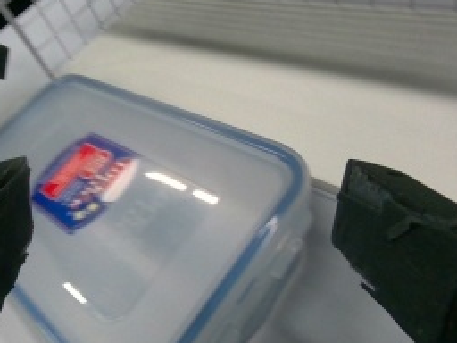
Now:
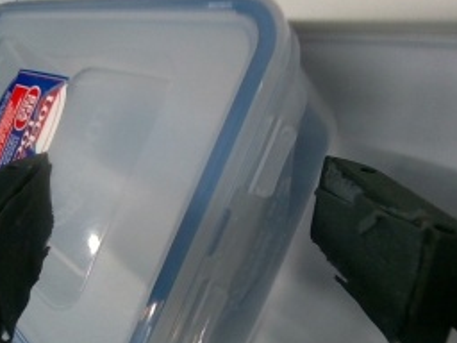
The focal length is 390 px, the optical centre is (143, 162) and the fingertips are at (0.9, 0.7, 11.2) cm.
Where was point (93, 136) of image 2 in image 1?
[149, 215]
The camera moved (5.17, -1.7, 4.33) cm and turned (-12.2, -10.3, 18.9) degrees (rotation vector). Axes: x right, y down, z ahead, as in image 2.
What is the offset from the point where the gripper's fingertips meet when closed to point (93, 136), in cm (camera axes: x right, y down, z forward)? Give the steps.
Match in image 1: (149, 215)
Lens distortion: small
Corrected for the turn = (149, 215) rotated by (12.2, 10.3, -18.9) degrees = (222, 117)
Shift in x = 222 - 93 = 129 px
Pixels from centre = 222 - 143 = 79 px
Depth = (focal length * move right - pixels from centre * move ahead) / shift = (390 * 5.17 - 79 * 4.33) / 129 = (2016.3 - 342.07) / 129 = 1674.23 / 129 = 13.0 cm
Right of the camera = (x - centre x) * depth / focal length = (93 - 143) * 13.0 / 390 = -1.7 cm
Down from the camera = (y - centre y) * depth / focal length = (136 - 162) * 13.0 / 390 = -0.9 cm
From the fingertips = (right, down, depth) - fingertips = (-1.7, -0.9, 13.0) - (0.9, 0.7, 11.2) = (-2.6, -1.6, 1.8) cm
Between the fingers? no
